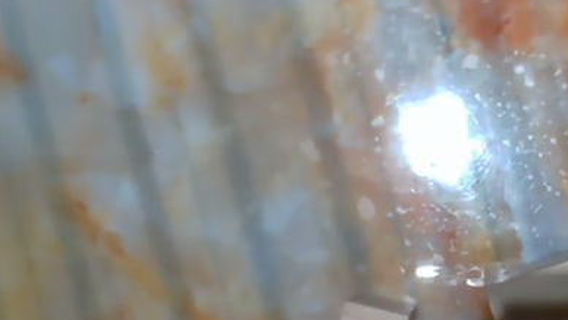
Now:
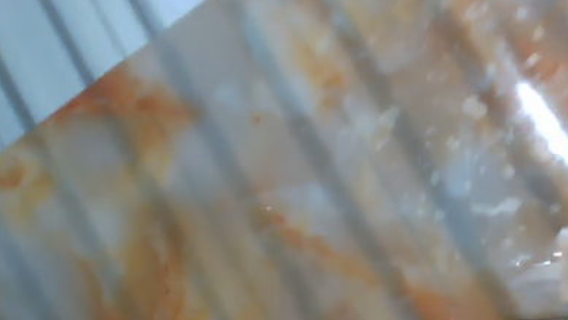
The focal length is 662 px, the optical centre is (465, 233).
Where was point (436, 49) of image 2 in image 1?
[287, 83]
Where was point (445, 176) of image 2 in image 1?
[263, 209]
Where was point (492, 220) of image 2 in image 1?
[297, 265]
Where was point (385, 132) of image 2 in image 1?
[214, 148]
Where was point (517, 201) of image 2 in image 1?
[326, 253]
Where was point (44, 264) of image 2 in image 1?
out of view
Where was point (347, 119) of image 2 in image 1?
[178, 125]
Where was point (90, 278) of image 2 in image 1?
out of view
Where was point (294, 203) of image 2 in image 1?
[100, 193]
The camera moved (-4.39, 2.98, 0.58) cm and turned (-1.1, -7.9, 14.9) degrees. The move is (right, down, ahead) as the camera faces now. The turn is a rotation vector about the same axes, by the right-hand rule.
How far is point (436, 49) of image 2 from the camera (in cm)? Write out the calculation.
In image 1: (287, 83)
Lens distortion: small
With the camera's turn undone = (287, 83) rotated by (1.1, 7.9, -14.9) degrees = (348, 112)
Parallax in x = 348 - 436 = -88 px
Pixels from centre = 348 - 465 = -117 px
Depth = (focal length · move right - pixels from centre · move ahead) / parallax = (662 · (-4.39) - (-117) · 0.58) / (-88) = (-2906.18 - (-67.86)) / (-88) = -2838.32 / (-88) = 32.3 cm
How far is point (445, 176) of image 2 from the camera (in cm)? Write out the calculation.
In image 1: (263, 209)
Lens distortion: small
With the camera's turn undone = (263, 209) rotated by (1.1, 7.9, -14.9) degrees = (357, 237)
Parallax in x = 357 - 445 = -88 px
Pixels from centre = 357 - 465 = -108 px
Depth = (focal length · move right - pixels from centre · move ahead) / parallax = (662 · (-4.39) - (-108) · 0.58) / (-88) = (-2906.18 - (-62.64)) / (-88) = -2843.54 / (-88) = 32.3 cm
